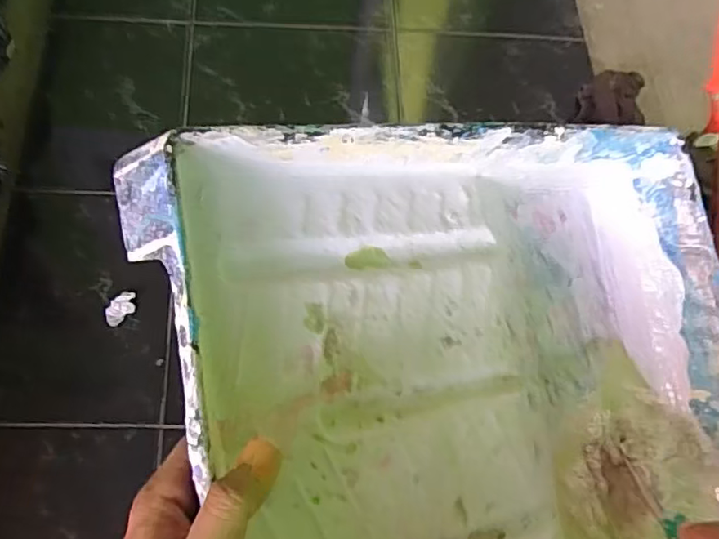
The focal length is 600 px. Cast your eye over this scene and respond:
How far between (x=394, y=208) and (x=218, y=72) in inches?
23.07

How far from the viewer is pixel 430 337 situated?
13.74 inches

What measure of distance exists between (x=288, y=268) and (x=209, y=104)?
56.9cm

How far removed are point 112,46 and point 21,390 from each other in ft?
1.63

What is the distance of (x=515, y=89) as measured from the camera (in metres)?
0.91

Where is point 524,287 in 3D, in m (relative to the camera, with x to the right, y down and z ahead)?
(0.108, 0.014, 0.414)

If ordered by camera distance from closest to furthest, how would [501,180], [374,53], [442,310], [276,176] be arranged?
[276,176], [442,310], [501,180], [374,53]

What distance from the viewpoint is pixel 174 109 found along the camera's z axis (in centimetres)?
80.5

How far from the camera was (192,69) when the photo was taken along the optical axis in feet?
2.77

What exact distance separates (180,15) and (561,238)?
69.0cm

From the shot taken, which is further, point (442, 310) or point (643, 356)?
point (643, 356)

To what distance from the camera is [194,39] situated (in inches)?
34.03

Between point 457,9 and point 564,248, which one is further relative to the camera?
point 457,9

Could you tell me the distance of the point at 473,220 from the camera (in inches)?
14.96

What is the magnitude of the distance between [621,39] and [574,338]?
706 mm

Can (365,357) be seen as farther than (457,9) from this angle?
No

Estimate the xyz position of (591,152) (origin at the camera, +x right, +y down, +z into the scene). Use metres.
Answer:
(0.146, -0.073, 0.409)

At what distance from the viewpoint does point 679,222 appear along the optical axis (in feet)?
1.40

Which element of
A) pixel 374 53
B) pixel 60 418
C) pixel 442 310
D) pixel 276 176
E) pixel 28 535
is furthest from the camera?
pixel 374 53

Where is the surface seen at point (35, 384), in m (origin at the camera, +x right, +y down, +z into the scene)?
(-0.367, 0.130, 0.631)

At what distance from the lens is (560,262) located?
439 mm

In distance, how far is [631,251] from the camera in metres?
0.45

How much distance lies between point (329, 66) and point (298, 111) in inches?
3.68
